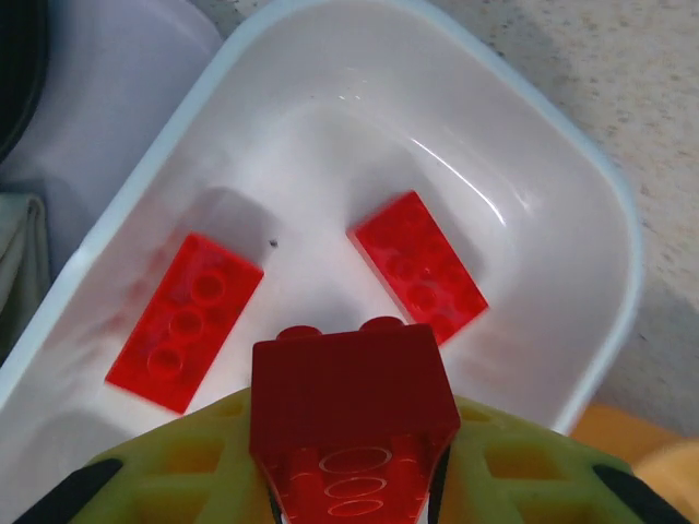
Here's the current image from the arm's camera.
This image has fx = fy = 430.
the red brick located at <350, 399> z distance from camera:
6.6cm.
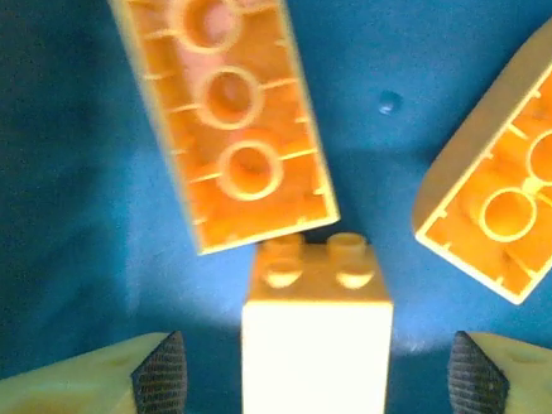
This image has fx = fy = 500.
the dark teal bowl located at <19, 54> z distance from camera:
8.9cm.
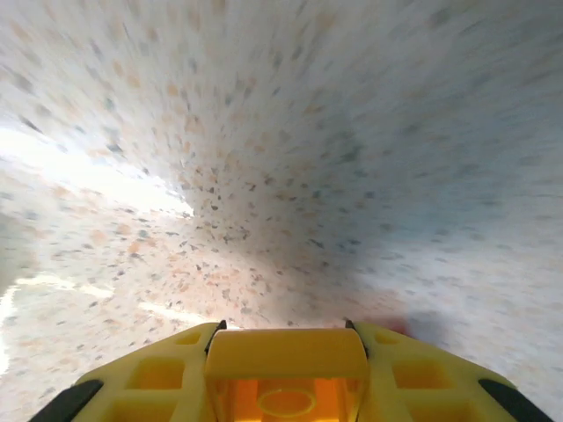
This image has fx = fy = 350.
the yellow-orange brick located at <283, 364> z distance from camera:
6.3cm.
